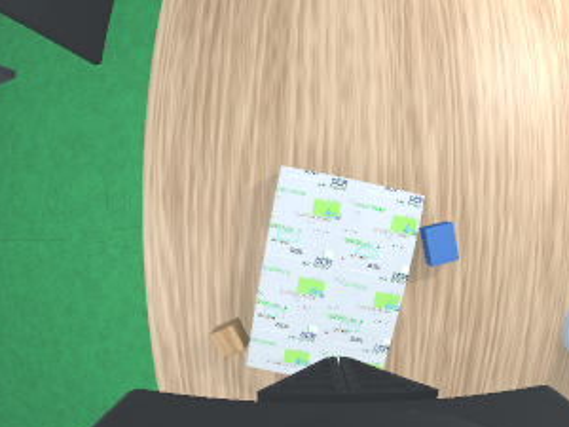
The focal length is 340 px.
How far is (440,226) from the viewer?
34.2 cm

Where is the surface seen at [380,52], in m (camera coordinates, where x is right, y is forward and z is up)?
(0.107, 0.366, 0.192)

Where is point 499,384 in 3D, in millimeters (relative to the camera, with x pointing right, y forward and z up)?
(287, 356, -223)

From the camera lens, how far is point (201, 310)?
393 millimetres

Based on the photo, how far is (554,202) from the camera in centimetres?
34.5

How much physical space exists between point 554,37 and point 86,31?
151.6 centimetres

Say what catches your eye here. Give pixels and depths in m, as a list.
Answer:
- cube (230, 338): 0.358 m
- block (439, 243): 0.342 m
- book (332, 270): 0.346 m

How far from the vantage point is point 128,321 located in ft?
4.255

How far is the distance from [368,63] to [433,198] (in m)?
0.172

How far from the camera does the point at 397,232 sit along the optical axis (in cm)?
33.8

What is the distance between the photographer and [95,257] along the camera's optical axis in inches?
51.39

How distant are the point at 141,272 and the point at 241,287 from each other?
1.047 meters

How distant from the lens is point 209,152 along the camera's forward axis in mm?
388

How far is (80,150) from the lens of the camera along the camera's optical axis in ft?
4.279
